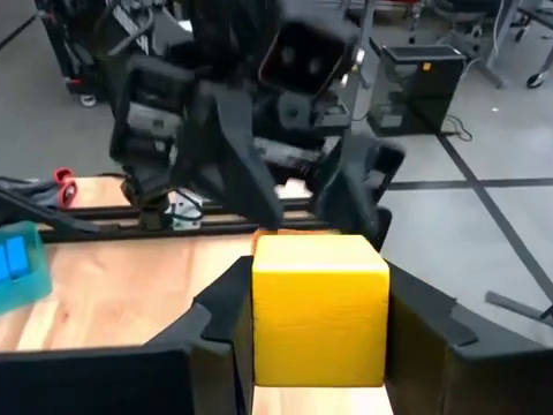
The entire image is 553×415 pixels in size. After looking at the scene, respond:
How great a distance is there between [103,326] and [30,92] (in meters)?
2.881

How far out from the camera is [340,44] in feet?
0.705

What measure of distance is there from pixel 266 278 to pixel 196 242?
2.069 ft

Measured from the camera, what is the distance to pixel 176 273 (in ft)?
2.115

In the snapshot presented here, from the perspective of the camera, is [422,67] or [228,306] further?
[422,67]

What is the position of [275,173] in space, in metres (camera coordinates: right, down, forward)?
(0.000, -0.022, 0.238)

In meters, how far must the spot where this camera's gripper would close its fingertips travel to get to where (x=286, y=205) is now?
0.631

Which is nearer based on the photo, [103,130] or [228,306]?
[228,306]

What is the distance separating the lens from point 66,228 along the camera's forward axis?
658 millimetres

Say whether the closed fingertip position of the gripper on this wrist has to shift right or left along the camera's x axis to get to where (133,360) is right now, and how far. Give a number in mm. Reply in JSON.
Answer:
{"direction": "left", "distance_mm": 25}

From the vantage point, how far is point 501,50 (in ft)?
11.910

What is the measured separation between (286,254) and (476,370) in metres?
0.051

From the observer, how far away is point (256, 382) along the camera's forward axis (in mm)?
88

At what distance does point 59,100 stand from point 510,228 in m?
3.030

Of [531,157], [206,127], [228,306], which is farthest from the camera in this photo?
[531,157]

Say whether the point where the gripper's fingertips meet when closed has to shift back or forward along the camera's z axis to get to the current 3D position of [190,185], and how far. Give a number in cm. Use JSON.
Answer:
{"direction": "forward", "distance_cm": 9.7}

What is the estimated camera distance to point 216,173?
7.79 inches

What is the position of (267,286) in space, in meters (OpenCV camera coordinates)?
(-0.002, 0.018, 0.085)

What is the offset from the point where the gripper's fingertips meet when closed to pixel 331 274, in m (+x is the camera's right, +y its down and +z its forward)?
(0.001, -0.004, -0.025)

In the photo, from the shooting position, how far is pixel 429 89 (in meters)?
2.324

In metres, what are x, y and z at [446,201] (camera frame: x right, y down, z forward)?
(0.948, -0.035, 2.066)

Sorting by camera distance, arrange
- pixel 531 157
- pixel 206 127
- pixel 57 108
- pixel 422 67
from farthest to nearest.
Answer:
pixel 57 108, pixel 531 157, pixel 422 67, pixel 206 127

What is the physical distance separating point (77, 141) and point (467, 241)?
2.329 meters

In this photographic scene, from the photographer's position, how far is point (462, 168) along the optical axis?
7.493 ft

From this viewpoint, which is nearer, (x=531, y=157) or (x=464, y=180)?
(x=464, y=180)

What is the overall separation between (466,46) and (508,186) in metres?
2.036

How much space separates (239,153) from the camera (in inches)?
6.96
